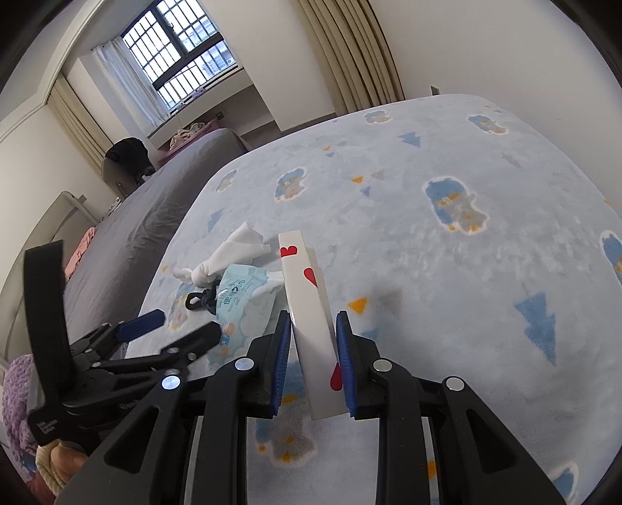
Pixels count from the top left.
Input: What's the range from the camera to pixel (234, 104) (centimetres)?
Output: 202.0 cm
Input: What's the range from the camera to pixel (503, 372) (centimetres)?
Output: 10.6 cm
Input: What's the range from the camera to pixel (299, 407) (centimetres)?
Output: 15.2 cm
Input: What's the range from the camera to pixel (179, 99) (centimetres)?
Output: 212.0 cm
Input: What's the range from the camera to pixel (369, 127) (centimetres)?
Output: 37.4 cm
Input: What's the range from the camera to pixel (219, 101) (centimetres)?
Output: 171.4 cm
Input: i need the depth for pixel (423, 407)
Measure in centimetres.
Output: 6.1 cm
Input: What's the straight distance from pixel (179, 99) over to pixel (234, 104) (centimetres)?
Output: 93.6 cm
